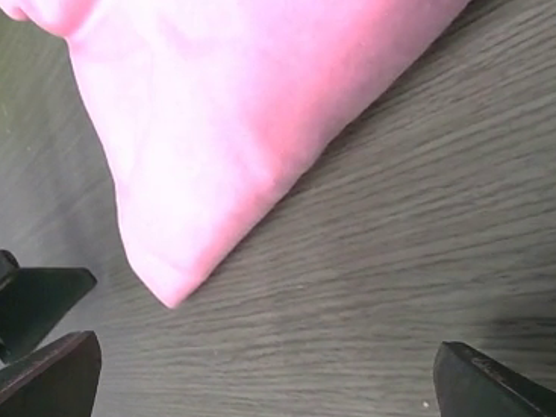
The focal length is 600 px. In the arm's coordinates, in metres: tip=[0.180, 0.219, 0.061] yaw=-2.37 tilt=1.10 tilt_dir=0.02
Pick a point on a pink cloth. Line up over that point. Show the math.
Pink cloth: pixel (231, 44)
Where the gripper would land: (396, 328)
Offset right in the picture: about -0.031 m
Offset up in the picture: about 0.079 m
Picture right, in the arm's axes = (cos(yaw), sin(yaw)) = (cos(-2.37), sin(-2.37)) = (-0.717, -0.697)
Picture up, in the arm's axes = (-sin(yaw), cos(yaw)) = (0.697, -0.717)
Move = offset right * picture right + offset up * picture up = -0.031 * (-0.717, -0.697) + 0.079 * (0.697, -0.717) = (0.077, -0.035) m
Target = tip + move = (0.180, 0.219) + (0.077, -0.035) = (0.257, 0.184) m
Length of the move = sqrt(0.077^2 + (-0.035)^2) = 0.085 m
Lined up before the move (within 0.02 m)? 0.085 >= 0.02, so no
